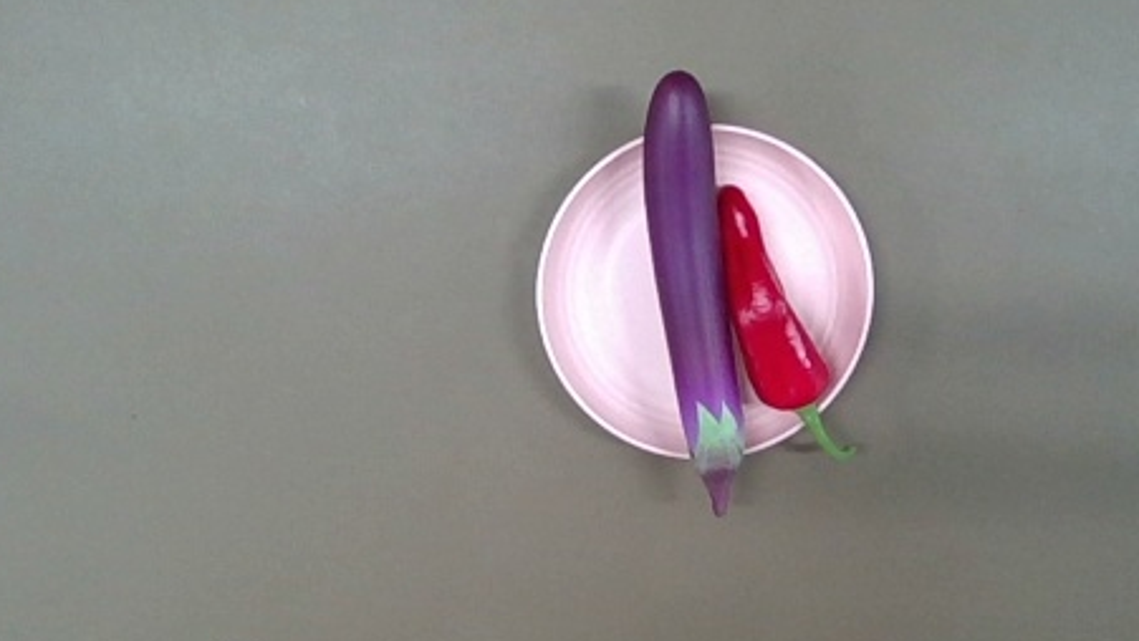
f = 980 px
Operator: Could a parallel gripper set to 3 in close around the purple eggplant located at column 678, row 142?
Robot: Yes
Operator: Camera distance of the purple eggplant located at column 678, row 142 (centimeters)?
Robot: About 52.5 cm
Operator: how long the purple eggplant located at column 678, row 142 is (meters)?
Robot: About 0.253 m
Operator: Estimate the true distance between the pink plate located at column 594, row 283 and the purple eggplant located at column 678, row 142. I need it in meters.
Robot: About 0.106 m
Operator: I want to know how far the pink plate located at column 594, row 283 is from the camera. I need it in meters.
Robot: About 0.588 m
